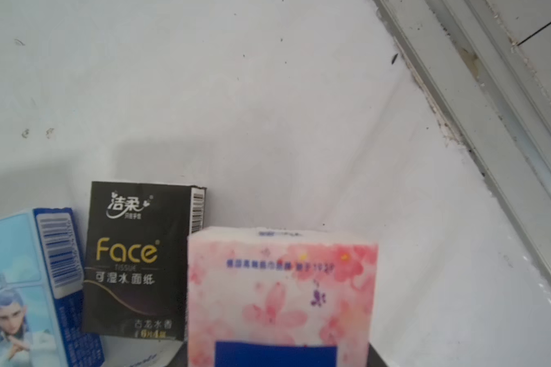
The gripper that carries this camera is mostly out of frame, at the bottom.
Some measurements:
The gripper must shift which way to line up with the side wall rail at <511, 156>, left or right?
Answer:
Right
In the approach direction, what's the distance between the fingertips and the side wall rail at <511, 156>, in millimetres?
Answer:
Roughly 74 mm
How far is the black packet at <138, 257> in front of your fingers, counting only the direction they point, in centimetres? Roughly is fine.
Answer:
Roughly 3 cm
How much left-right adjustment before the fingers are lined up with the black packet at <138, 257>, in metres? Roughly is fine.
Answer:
0.06 m left
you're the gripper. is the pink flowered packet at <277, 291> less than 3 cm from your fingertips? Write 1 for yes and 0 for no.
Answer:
0
